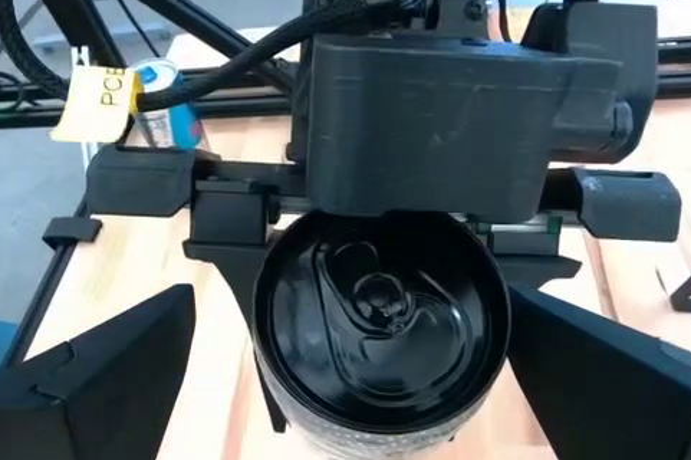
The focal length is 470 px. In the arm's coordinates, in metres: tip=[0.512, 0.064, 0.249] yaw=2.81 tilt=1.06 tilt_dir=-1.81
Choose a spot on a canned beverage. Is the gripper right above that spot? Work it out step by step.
Canned beverage: at (171, 124)
Where the gripper would land: (350, 299)
Gap right in the picture ≈ -0.150 m
Gap up in the picture ≈ 0.264 m
Picture right, in the arm's axes = (cos(yaw), sin(yaw)) = (cos(2.81), sin(2.81)) = (-0.946, 0.326)
Picture up, in the arm's axes = (-sin(yaw), cos(yaw)) = (-0.326, -0.946)
Move = gap right · picture right + gap up · picture up = -0.150 · (-0.946, 0.326) + 0.264 · (-0.326, -0.946) = (0.056, -0.299) m
Target = tip + move = (0.512, 0.064) + (0.056, -0.299) = (0.568, -0.235) m
Distance to move = √(0.056² + (-0.299)²) = 0.304 m
Lined up (within 0.02 m)? 0.304 ≥ 0.02, so no
